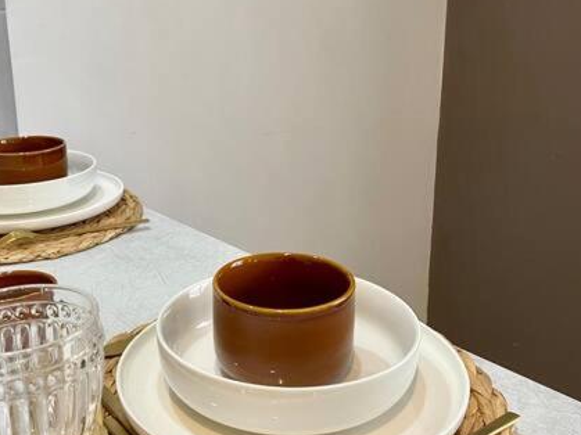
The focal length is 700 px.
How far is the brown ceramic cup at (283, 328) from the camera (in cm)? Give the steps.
Endpoints: (212, 319), (355, 319)
True size ~ 9.6 cm
Size in pixels = 355 - 212 = 143 px
Depth = focal length * true size / size in pixels = 700 * 9.6 / 143 = 47.0 cm
